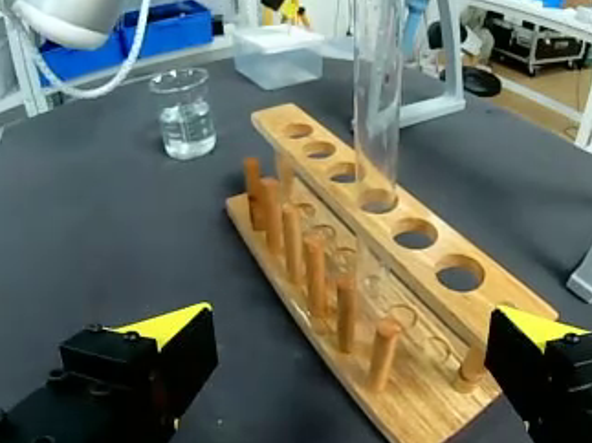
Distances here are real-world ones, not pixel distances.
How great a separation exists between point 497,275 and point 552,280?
13.8 centimetres

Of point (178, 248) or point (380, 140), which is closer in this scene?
point (380, 140)

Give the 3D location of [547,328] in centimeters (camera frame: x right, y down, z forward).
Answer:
(6.3, 3.0, 8.2)

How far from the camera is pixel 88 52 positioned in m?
1.387

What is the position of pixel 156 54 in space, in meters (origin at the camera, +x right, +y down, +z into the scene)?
(-0.646, -0.718, 1.533)

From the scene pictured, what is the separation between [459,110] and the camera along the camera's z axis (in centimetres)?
45.4

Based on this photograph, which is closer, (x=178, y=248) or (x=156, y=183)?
(x=178, y=248)

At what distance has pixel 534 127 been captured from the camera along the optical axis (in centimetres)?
41.5

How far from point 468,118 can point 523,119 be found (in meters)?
0.080

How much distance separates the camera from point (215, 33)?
1.699 m

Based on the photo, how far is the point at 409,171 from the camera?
0.359 metres

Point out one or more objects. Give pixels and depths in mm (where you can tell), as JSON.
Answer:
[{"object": "clear test tube", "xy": [376, 59]}, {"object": "wooden rack", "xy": [393, 297], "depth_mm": 234}, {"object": "glass beaker", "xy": [184, 110]}]

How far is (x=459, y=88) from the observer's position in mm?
441

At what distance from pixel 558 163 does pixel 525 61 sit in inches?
118.99

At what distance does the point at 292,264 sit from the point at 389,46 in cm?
14.5

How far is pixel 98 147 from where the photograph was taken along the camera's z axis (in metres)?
0.447

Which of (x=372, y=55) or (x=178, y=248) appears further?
(x=178, y=248)

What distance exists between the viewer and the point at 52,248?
30.8 cm
